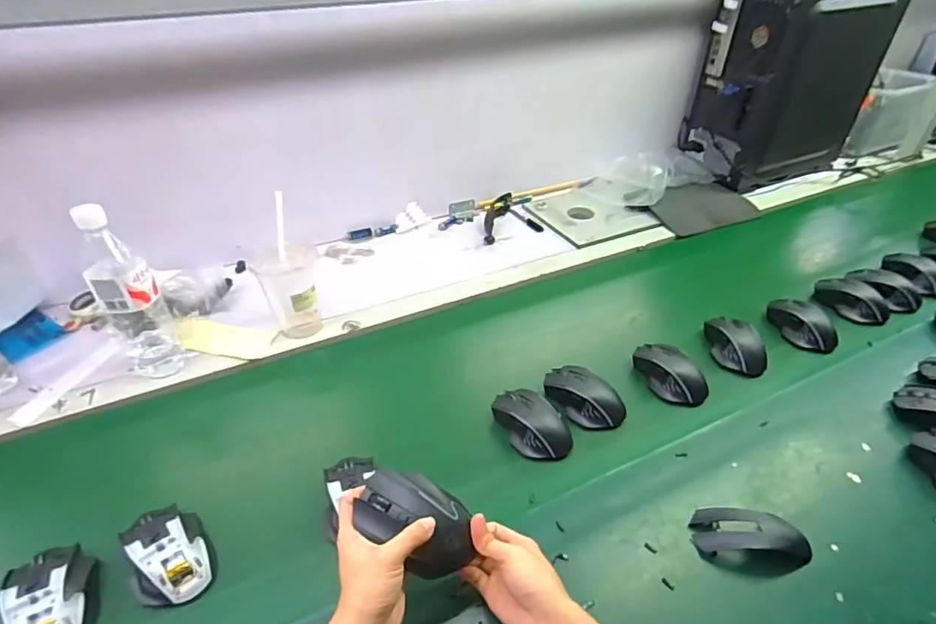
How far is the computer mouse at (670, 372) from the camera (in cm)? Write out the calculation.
Opposite edges: (646, 344), (694, 407)
Physical span ≈ 11.2 cm
Apparent span = √((694 − 646)² + (407 − 344)²) = 79 px
Focal length ≈ 530 px
Depth = focal length × physical span ÷ apparent span = 530 × 11.2 ÷ 79 = 75.1 cm
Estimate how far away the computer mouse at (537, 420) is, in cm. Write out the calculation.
Opposite edges: (510, 390), (557, 461)
Physical span ≈ 10.8 cm
Apparent span = √((557 − 510)² + (461 − 390)²) = 85 px
Depth = focal length × physical span ÷ apparent span = 530 × 10.8 ÷ 85 = 67.3 cm
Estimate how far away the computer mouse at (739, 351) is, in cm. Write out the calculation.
Opposite edges: (707, 348), (765, 348)
Physical span ≈ 8.7 cm
Apparent span = 765 − 707 = 58 px
Depth = focal length × physical span ÷ apparent span = 530 × 8.7 ÷ 58 = 79.5 cm
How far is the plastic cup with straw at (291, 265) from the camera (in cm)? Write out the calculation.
Opposite edges: (275, 191), (308, 338)
Physical span ≈ 21.8 cm
Apparent span = √((308 − 275)² + (338 − 191)²) = 151 px
Depth = focal length × physical span ÷ apparent span = 530 × 21.8 ÷ 151 = 76.5 cm
